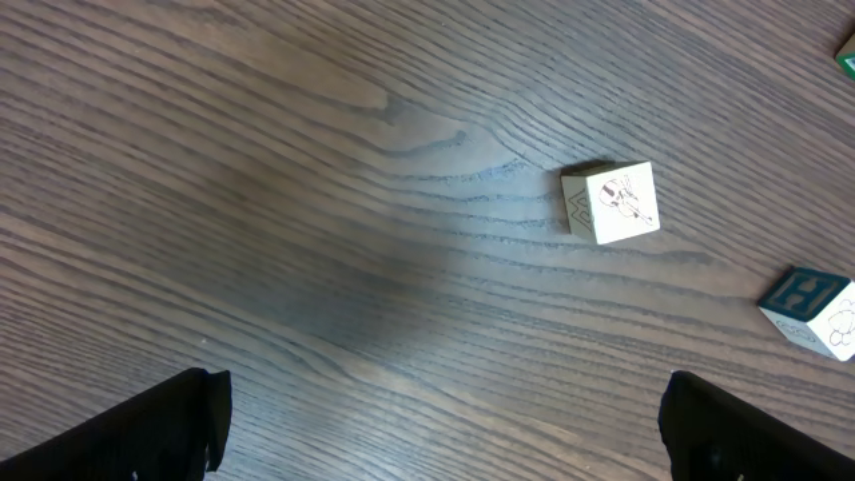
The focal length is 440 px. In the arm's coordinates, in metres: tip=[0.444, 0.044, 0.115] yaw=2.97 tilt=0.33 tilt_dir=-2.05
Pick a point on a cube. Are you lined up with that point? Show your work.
Cube: pixel (806, 305)
Going straight down, the gripper lands at: (402, 275)
Offset right in the picture: about 0.202 m
Offset up in the picture: about -0.015 m
Picture right, in the arm's axes = (cos(yaw), sin(yaw)) = (cos(2.97), sin(2.97)) = (-0.985, 0.171)
Picture up, in the arm's axes = (-sin(yaw), cos(yaw)) = (-0.171, -0.985)
Move = offset right * picture right + offset up * picture up = 0.202 * (-0.985, 0.171) + (-0.015) * (-0.171, -0.985) = (-0.196, 0.049) m
Goal = tip + move = (0.444, 0.044) + (-0.196, 0.049) = (0.248, 0.093) m
Distance to move = sqrt((-0.196)^2 + 0.049^2) = 0.202 m
Lined up (within 0.02 m)? 0.202 >= 0.02, so no
